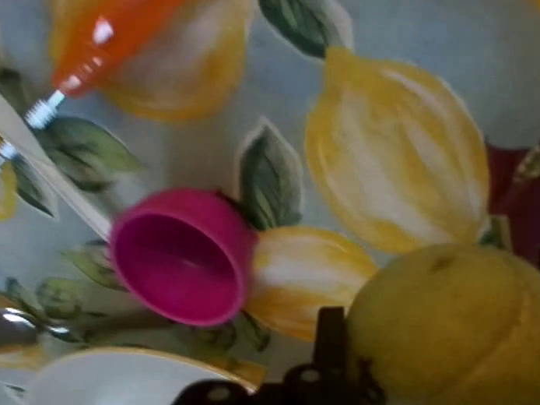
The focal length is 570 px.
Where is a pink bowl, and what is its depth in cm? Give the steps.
Pixel: (182, 241)
Edges: (110, 243), (251, 266)
Size in the image = sqrt((251 - 110)^2 + (266 - 243)^2) = 143 px
True size: about 5.9 cm
Distance = focal length * true size / size in the image = 570 * 5.9 / 143 = 23.5 cm
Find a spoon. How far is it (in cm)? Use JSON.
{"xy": [2, 330], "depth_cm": 32.4}
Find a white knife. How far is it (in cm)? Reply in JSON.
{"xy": [20, 146], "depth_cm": 24.6}
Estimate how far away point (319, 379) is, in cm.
12.1
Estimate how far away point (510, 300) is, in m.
0.138
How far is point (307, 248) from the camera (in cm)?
25.2
